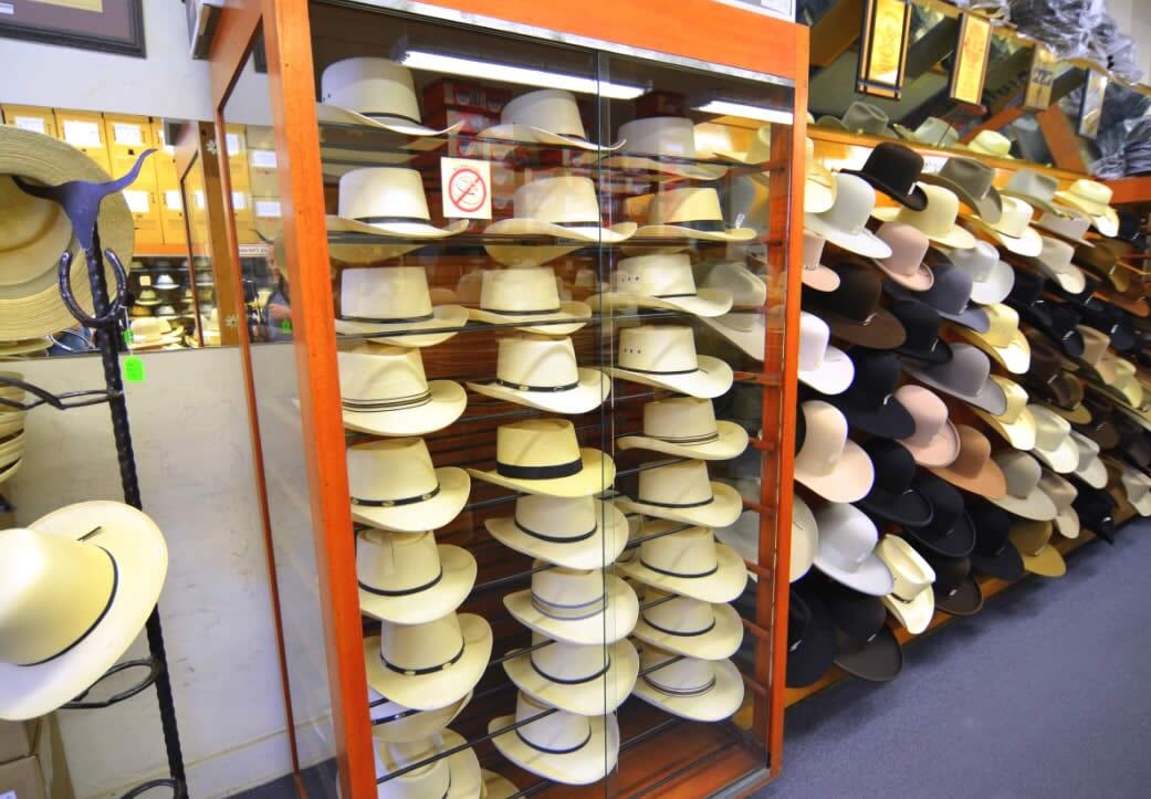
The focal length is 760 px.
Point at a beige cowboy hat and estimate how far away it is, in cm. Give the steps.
Pixel: (546, 460)
Edges: (469, 469), (615, 472)
Size in pixels = sqrt((615 - 469)^2 + (472 - 469)^2) = 146 px
True size: about 35.1 cm
Depth = focal length * true size / size in pixels = 760 * 35.1 / 146 = 182.7 cm
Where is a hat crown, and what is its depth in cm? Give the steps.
Pixel: (370, 87)
Edges: (320, 76), (418, 104)
Size in pixels = sqrt((418 - 320)^2 + (104 - 76)^2) = 102 px
True size: about 20.2 cm
Depth = focal length * true size / size in pixels = 760 * 20.2 / 102 = 150.5 cm
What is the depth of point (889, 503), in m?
2.624
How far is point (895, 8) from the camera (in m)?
2.666
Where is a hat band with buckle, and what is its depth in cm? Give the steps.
Pixel: (428, 668)
Edges: (388, 669), (461, 658)
Size in pixels = sqrt((461 - 388)^2 + (669 - 658)^2) = 74 px
True size: about 17.0 cm
Depth = focal length * true size / size in pixels = 760 * 17.0 / 74 = 174.6 cm
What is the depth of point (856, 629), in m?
2.538
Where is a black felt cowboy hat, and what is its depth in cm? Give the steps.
Pixel: (858, 309)
Edges: (833, 267), (898, 345)
Size in pixels = sqrt((898 - 833)^2 + (345 - 267)^2) = 102 px
True size: about 32.4 cm
Depth = focal length * true size / size in pixels = 760 * 32.4 / 102 = 241.4 cm
